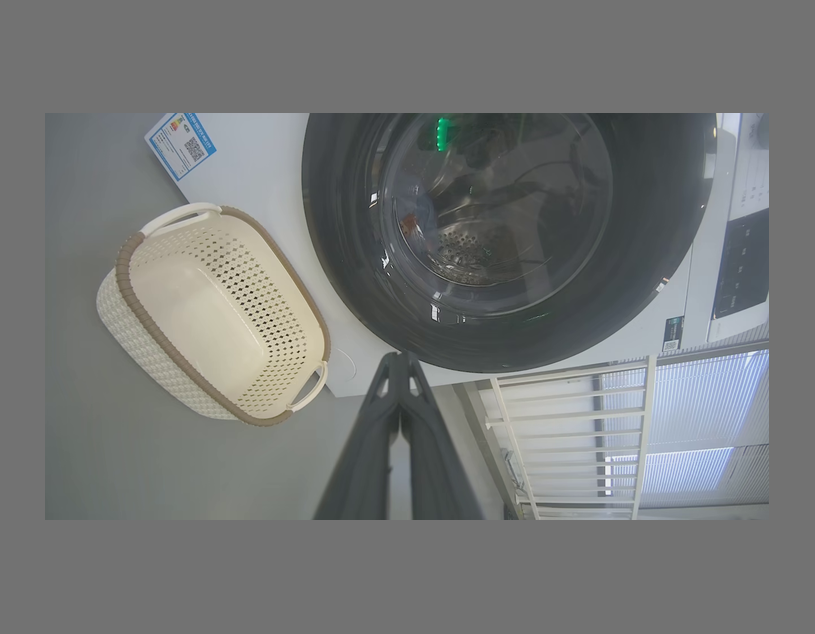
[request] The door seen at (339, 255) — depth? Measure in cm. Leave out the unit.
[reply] 39.3
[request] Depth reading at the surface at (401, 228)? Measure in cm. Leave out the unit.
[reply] 40.7
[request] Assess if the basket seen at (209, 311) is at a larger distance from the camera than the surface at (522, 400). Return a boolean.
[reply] False
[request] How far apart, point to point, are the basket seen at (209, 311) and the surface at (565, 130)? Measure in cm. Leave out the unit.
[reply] 56.3
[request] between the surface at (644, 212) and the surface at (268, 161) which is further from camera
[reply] surface at (268, 161)
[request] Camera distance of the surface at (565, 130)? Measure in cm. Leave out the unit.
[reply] 30.0
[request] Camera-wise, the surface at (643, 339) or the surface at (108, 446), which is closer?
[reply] surface at (108, 446)
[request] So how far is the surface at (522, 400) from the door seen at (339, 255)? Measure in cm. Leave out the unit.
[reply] 158.4
